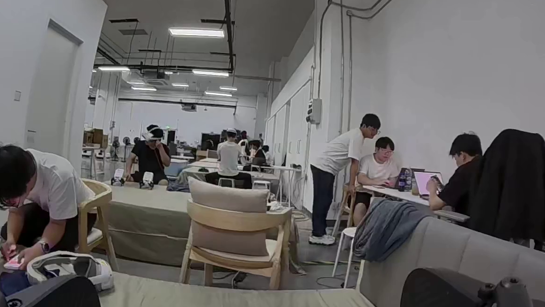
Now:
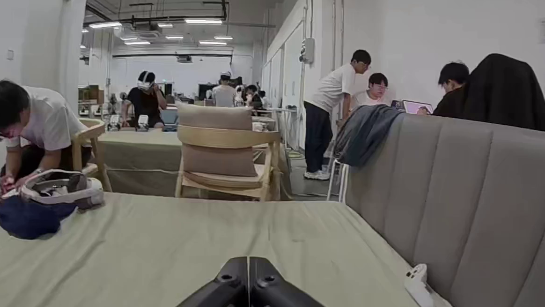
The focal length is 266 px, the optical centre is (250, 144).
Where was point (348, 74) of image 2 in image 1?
[356, 139]
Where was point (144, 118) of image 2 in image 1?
[149, 175]
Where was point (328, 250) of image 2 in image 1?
out of view
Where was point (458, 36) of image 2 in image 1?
[467, 100]
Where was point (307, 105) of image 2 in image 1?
[313, 169]
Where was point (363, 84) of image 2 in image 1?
[369, 147]
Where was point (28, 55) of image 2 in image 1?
[35, 97]
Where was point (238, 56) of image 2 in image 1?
[242, 108]
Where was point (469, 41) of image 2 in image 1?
[479, 107]
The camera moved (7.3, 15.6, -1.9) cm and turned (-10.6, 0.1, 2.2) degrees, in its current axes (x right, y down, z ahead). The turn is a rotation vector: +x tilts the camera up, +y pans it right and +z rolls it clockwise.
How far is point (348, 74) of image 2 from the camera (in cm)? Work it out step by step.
Match in image 1: (356, 139)
Lens distortion: too large to triangulate
Depth by eye ≈ 269.3 cm
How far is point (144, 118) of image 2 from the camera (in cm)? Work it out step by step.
Match in image 1: (149, 175)
Lens distortion: too large to triangulate
Depth by eye ≈ 283.3 cm
